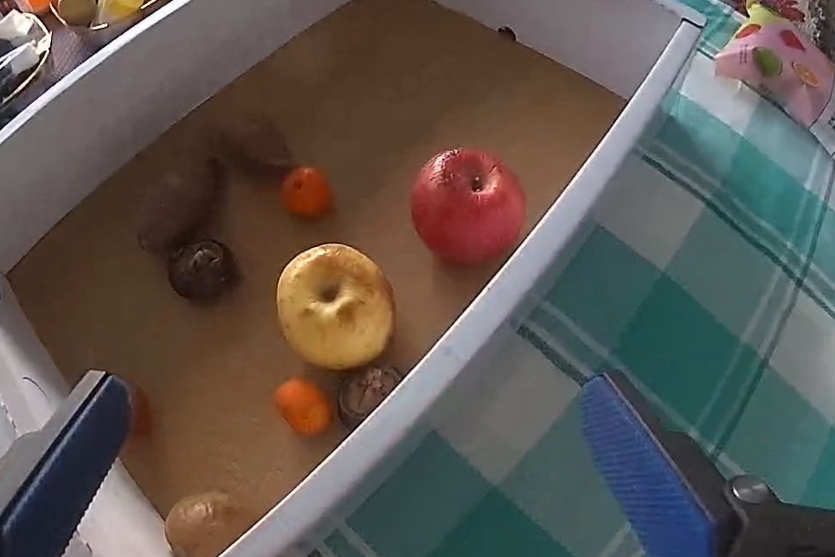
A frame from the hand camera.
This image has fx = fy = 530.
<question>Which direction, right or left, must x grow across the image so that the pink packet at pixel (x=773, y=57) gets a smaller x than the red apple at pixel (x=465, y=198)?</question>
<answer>left</answer>
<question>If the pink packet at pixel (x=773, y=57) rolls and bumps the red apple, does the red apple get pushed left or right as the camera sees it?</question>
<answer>left</answer>
